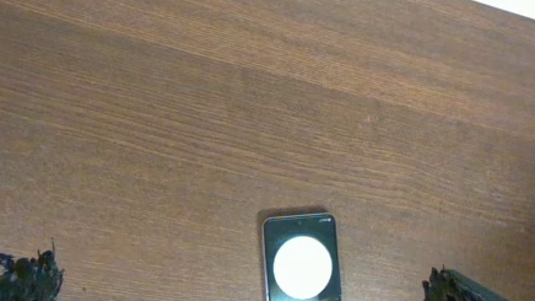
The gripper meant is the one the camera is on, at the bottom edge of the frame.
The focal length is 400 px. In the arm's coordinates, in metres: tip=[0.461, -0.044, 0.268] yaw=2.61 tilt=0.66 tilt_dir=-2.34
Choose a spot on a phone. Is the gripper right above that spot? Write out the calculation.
Phone: at (300, 236)
Spot straight below the gripper: (193, 236)
Gap right in the image ≈ 0.099 m
Gap up in the image ≈ 0.000 m
Image right, in the arm's axes = (cos(yaw), sin(yaw)) = (cos(2.61), sin(2.61)) = (-0.862, 0.507)
Image up, in the arm's axes = (-sin(yaw), cos(yaw)) = (-0.507, -0.862)
Move = gap right × image right + gap up × image up = 0.099 × (-0.862, 0.507) + 0.000 × (-0.507, -0.862) = (-0.085, 0.050) m
Target = tip + move = (0.461, -0.044) + (-0.085, 0.050) = (0.376, 0.006) m
Distance to move = √((-0.085)² + 0.050²) = 0.099 m
Lined up (within 0.02 m)? 0.099 ≥ 0.02, so no
